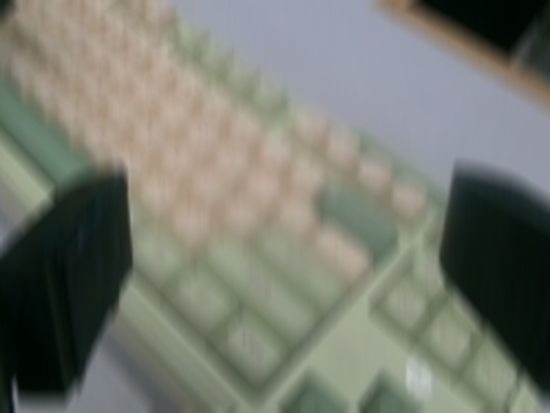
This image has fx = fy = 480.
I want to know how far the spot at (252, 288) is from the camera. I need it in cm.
About 17.4 centimeters.
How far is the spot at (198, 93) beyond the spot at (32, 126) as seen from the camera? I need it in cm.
About 3.6 centimeters.
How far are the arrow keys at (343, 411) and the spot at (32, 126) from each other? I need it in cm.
About 16.3 centimeters.
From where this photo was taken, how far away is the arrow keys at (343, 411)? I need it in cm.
About 15.7 centimeters.
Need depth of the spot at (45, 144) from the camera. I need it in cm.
About 19.1 centimeters.
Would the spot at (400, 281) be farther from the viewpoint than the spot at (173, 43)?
No.
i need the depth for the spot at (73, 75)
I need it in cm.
About 22.1 centimeters.
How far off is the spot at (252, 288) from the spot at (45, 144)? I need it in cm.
About 10.4 centimeters.
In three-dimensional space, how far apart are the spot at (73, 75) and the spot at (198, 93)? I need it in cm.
About 5.9 centimeters.
